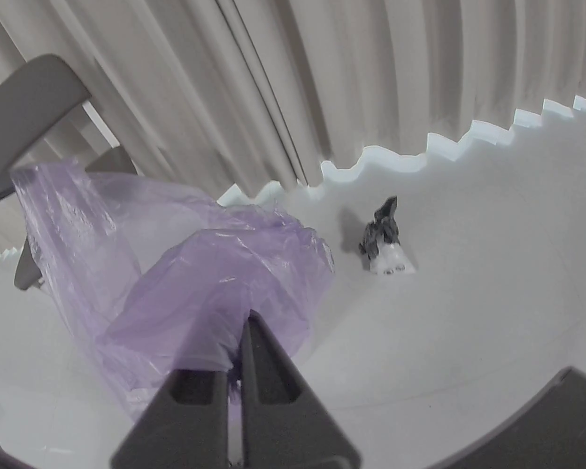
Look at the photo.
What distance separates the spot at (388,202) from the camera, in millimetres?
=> About 545 mm.
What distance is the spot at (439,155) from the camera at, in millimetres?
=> About 806 mm.
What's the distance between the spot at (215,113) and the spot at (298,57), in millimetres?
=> About 290 mm.
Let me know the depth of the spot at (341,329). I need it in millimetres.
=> About 593 mm.
